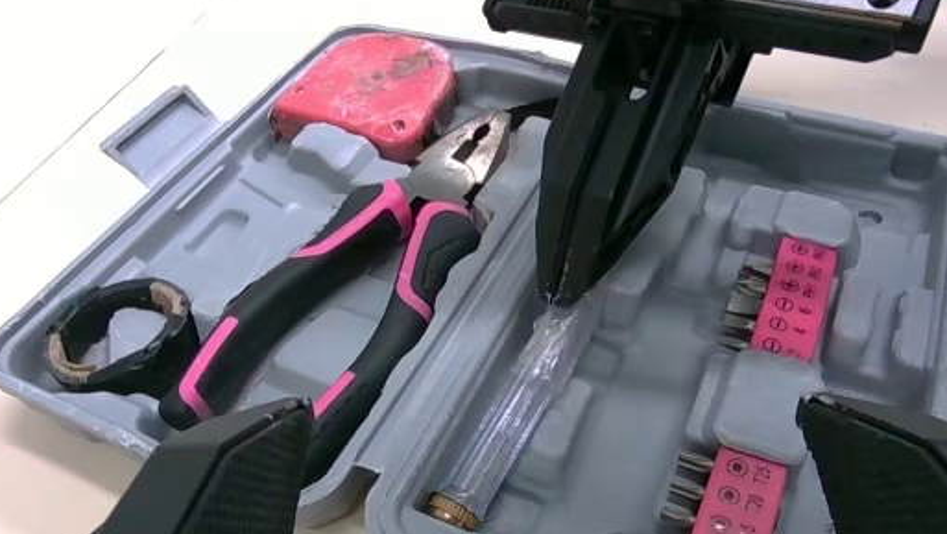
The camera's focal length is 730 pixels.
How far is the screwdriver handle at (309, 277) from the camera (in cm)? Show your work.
Physical size ≈ 10.0 cm
Endpoints: (163, 418), (403, 188)
Size in pixels = sqrt((403 - 163)^2 + (418 - 188)^2) = 332 px
Distance from the camera = focal length * physical size / size in pixels = 730 * 10.0 / 332 = 22.0 cm
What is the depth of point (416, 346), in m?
0.199
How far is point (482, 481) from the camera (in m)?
0.178
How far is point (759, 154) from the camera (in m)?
0.254
